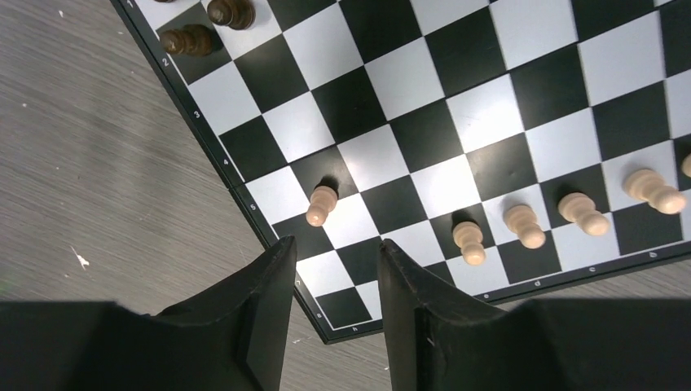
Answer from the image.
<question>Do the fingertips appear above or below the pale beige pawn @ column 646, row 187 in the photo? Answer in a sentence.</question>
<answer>The fingertips appear below the pale beige pawn @ column 646, row 187 in the photo.</answer>
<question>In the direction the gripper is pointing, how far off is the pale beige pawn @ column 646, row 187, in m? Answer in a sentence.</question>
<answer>The forward distance from the fingertips along the gripper's pointing direction to the pale beige pawn @ column 646, row 187 is 0.033 meters.</answer>
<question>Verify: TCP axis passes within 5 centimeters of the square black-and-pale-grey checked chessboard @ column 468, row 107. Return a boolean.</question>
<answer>false</answer>
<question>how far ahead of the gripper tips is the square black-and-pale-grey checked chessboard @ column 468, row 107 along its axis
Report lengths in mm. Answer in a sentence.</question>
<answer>Projected onto the approach axis, the distance from the fingertips to the square black-and-pale-grey checked chessboard @ column 468, row 107 comes to 70 millimeters.</answer>
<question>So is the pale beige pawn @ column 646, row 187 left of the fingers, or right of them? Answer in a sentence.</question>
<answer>To center on the pale beige pawn @ column 646, row 187, the arm must translate right.</answer>
